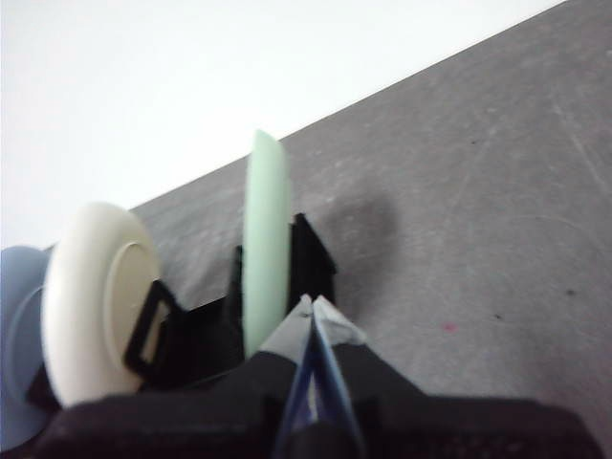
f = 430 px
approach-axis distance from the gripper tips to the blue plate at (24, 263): 27 cm.
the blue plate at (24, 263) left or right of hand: Left.
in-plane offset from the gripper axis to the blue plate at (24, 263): 28 cm to the left, 11 cm down.
